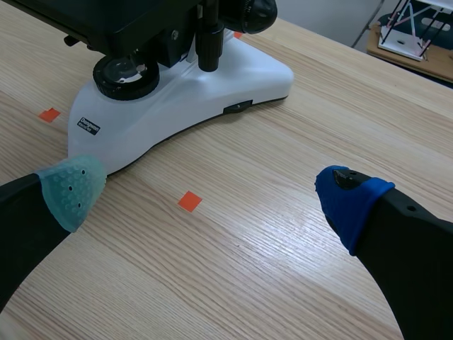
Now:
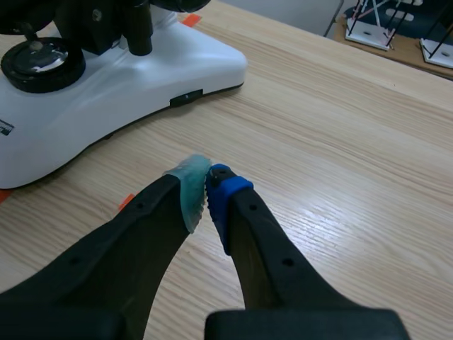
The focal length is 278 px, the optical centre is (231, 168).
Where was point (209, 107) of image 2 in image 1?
[256, 116]
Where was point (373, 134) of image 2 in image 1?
[406, 151]
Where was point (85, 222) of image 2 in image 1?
[149, 212]
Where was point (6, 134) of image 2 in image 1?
[94, 133]
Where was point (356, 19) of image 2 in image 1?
[391, 28]
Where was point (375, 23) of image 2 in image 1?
[410, 33]
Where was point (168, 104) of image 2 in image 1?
[221, 112]
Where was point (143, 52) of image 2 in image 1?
[211, 69]
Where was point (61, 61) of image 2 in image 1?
[142, 74]
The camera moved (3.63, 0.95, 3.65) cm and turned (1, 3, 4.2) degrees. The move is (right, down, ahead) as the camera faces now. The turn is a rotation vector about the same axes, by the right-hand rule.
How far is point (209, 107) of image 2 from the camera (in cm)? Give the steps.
Match in image 1: (256, 116)
Lens distortion: small
Without the rotation = (256, 116) rotated by (-1, -3, -4.2) degrees = (238, 120)
Disparity in x = 238 − 209 = 29 px
Pixels from centre = 238 − 231 = 7 px
Depth = (focal length × move right − pixels from centre × move ahead) / disparity = (278 × 3.63 − 7 × 3.65) / 29 = (1009.14 − 25.55) / 29 = 983.59 / 29 = 33.9 cm
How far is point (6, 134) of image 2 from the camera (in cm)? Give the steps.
Match in image 1: (94, 133)
Lens distortion: small
Without the rotation = (94, 133) rotated by (-1, -3, -4.2) degrees = (74, 148)
Disparity in x = 74 − 6 = 68 px
Pixels from centre = 74 − 231 = -157 px
Depth = (focal length × move right − pixels from centre × move ahead) / disparity = (278 × 3.63 − (-157) × 3.65) / 68 = (1009.14 − (-573.05)) / 68 = 1582.19 / 68 = 23.3 cm
